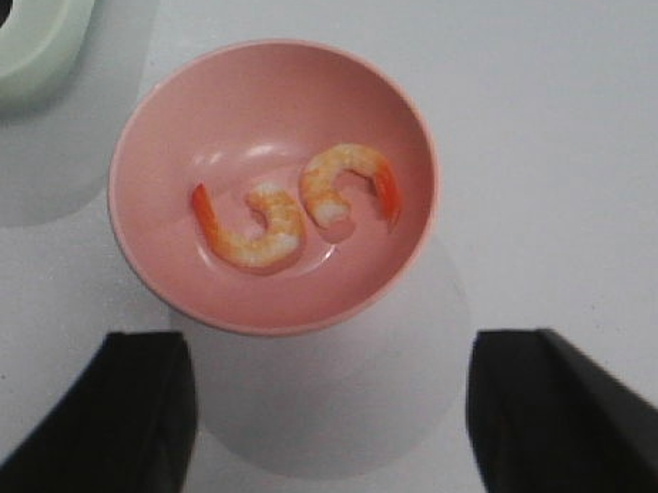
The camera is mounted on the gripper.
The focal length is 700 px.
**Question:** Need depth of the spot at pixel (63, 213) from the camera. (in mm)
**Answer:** 338

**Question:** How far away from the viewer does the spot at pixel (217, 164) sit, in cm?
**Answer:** 33.0

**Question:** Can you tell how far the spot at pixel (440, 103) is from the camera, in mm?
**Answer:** 363

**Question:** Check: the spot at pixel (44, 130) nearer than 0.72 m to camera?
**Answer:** yes

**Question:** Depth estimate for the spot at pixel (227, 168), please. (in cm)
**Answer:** 33.2

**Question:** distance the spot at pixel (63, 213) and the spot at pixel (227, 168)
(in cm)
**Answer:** 8.3

